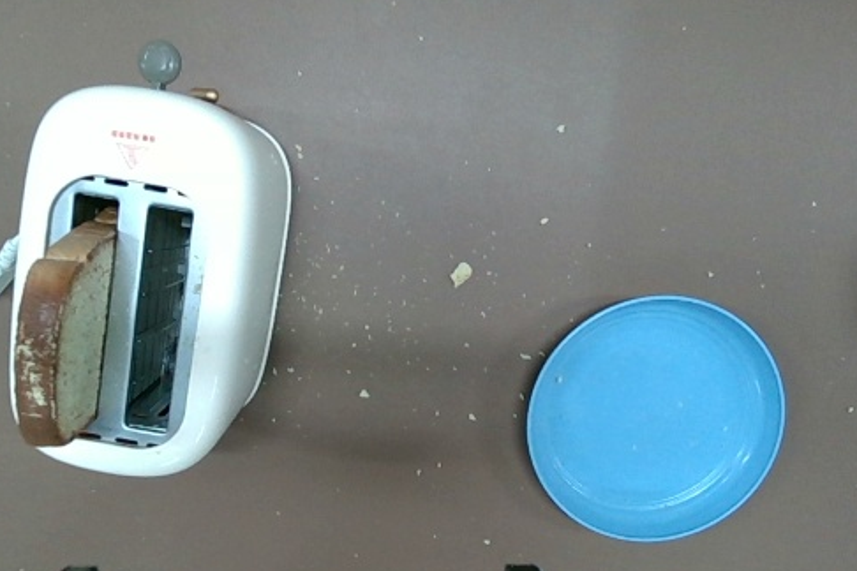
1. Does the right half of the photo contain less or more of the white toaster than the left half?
Less
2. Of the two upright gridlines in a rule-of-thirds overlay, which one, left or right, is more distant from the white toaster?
Right
